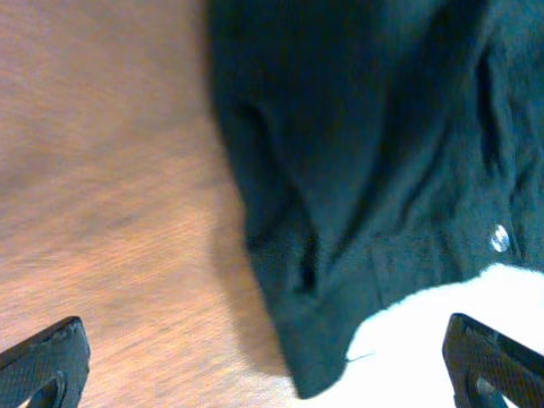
The distance between the lens and the spot at pixel (x=376, y=360) is 0.240 m.
The photo places the spot at pixel (x=360, y=129) at a depth of 0.247 m.
Along the camera's viewing axis, the spot at pixel (x=136, y=264) is 0.200 m out.
